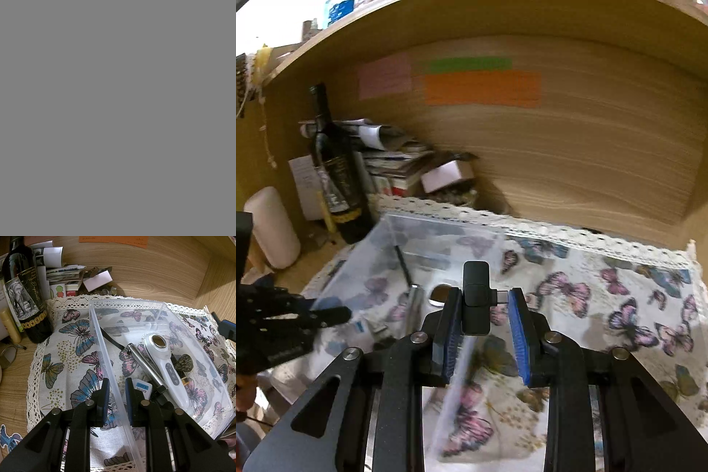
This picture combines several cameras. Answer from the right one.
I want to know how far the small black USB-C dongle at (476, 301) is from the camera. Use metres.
0.118 metres.
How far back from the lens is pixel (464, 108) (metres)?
0.349 metres.
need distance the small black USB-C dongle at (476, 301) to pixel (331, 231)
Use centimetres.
41.3 centimetres.
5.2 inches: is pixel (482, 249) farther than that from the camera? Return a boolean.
True
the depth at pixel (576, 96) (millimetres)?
271 millimetres.
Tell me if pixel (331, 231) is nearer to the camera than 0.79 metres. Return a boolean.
True
